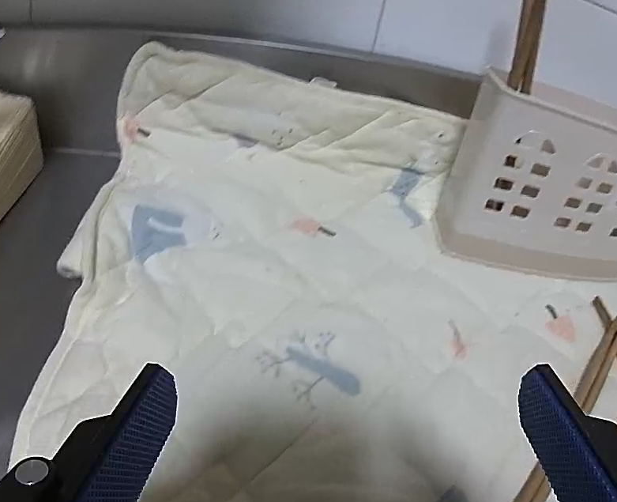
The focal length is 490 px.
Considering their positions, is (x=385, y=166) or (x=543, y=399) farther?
(x=385, y=166)

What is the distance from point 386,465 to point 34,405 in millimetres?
186

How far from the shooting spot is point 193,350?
0.266 metres

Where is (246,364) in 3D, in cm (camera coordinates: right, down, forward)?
(-3.5, 6.3, 26.5)

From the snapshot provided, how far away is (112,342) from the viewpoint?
25.8 centimetres

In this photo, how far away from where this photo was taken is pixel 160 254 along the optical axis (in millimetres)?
314

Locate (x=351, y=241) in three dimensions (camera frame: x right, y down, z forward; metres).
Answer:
(0.033, -0.007, 0.369)

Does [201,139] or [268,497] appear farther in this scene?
[201,139]

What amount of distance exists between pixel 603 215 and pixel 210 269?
307 mm

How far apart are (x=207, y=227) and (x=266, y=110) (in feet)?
0.374

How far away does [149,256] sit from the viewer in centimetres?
31.1

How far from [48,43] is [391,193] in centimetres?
34.2

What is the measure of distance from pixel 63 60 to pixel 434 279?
368 mm

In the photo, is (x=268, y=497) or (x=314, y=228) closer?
(x=268, y=497)

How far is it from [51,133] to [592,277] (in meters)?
0.521

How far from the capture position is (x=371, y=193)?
423mm

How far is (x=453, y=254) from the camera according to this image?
0.379m

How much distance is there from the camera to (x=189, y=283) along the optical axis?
0.303 meters

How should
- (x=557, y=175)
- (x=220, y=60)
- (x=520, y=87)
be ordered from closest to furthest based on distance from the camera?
(x=520, y=87), (x=557, y=175), (x=220, y=60)

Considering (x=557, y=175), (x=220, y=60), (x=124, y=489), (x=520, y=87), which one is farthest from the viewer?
(x=220, y=60)

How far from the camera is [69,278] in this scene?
0.303m

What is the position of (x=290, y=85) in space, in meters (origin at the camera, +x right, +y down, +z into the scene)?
(-0.016, -0.134, 0.382)

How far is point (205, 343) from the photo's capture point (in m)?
0.271
